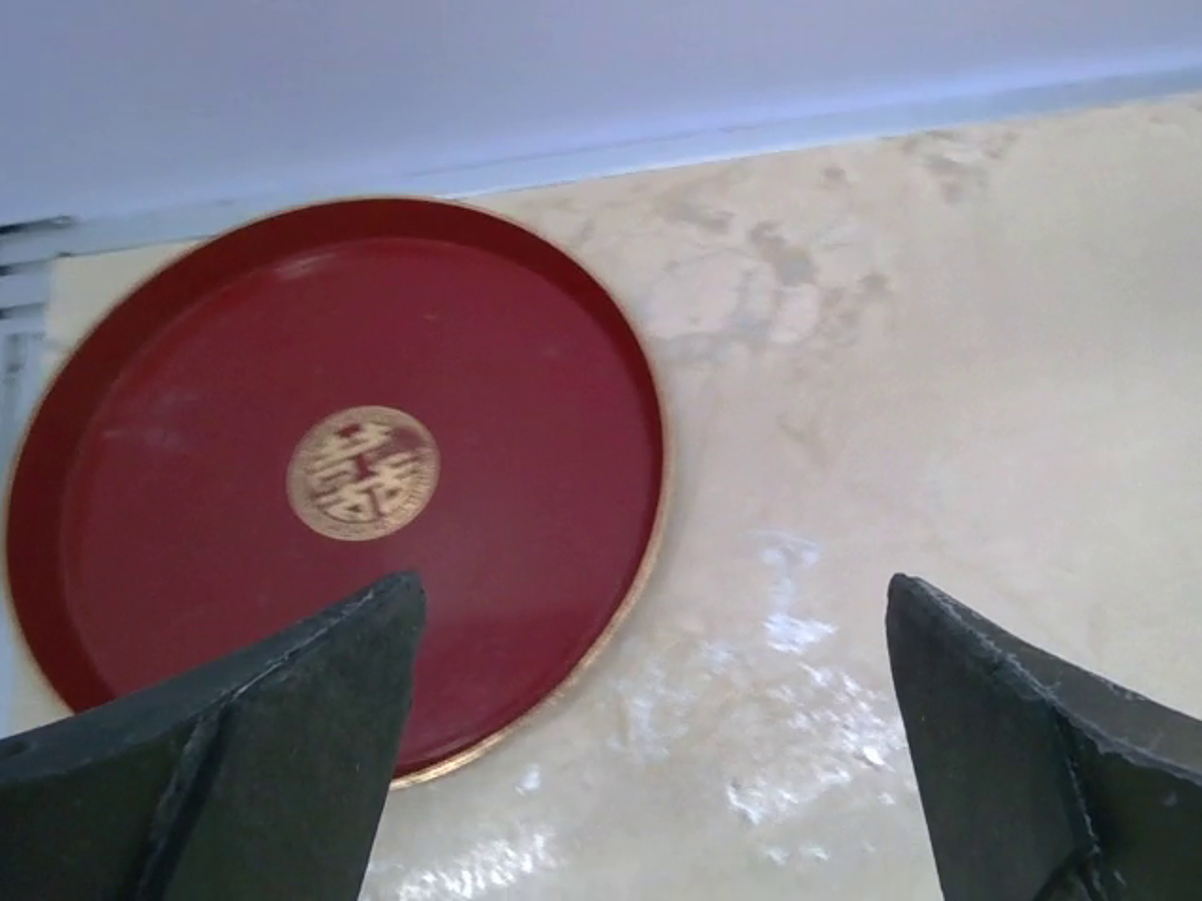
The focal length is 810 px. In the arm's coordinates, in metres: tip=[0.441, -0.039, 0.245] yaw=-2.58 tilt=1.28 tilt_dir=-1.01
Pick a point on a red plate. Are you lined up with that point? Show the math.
Red plate: pixel (350, 408)
Spot straight below the gripper: (661, 730)
Offset right in the image ≈ -0.161 m
Offset up in the image ≈ 0.153 m
Image right, in the arm's axes = (cos(yaw), sin(yaw)) = (cos(-2.58), sin(-2.58)) = (-0.846, -0.533)
Image up, in the arm's axes = (-sin(yaw), cos(yaw)) = (0.533, -0.846)
Move = offset right · image right + offset up · image up = -0.161 · (-0.846, -0.533) + 0.153 · (0.533, -0.846) = (0.218, -0.044) m
Target = tip + move = (0.441, -0.039) + (0.218, -0.044) = (0.659, -0.083) m
Distance to move = √(0.218² + (-0.044)²) = 0.222 m
Lined up (within 0.02 m)? 0.222 ≥ 0.02, so no
